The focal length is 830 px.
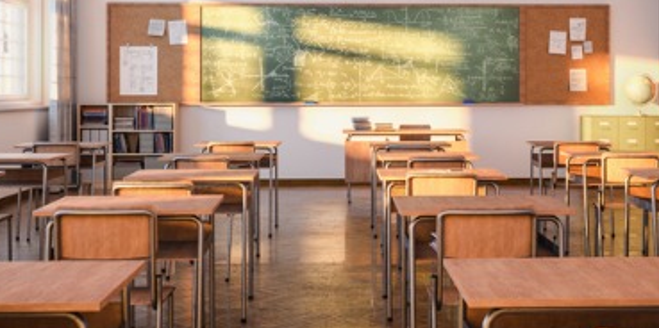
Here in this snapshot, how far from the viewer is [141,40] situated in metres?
11.0

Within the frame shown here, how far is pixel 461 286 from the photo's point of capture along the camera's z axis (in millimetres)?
2166

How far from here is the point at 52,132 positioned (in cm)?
1043

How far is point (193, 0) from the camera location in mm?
10944

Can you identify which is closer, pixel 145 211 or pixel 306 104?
pixel 145 211

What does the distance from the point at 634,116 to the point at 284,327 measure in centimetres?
774

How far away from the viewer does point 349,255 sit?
6.31 metres

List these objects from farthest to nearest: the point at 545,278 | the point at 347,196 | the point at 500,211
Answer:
1. the point at 347,196
2. the point at 500,211
3. the point at 545,278

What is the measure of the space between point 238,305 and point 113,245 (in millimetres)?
1735

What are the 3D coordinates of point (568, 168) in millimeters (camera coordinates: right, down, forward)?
(2012, 39, 6894)

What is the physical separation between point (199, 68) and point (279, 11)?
1.31 metres

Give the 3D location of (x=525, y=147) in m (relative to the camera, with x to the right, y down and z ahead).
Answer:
(2.68, -0.23, 11.20)

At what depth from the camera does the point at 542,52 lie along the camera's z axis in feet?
36.2

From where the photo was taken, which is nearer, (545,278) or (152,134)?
(545,278)

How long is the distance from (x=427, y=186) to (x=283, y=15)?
6869mm

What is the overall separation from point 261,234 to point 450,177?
3101mm

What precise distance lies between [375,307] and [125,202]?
1.70m

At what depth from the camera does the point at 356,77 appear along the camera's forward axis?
1104 cm

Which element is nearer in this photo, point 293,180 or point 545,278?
point 545,278

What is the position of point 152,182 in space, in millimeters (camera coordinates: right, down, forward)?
(-908, 95, 4325)

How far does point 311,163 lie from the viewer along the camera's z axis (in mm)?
11186

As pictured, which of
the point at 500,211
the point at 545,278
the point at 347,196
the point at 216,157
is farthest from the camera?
the point at 347,196

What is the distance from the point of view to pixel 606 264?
7.85ft
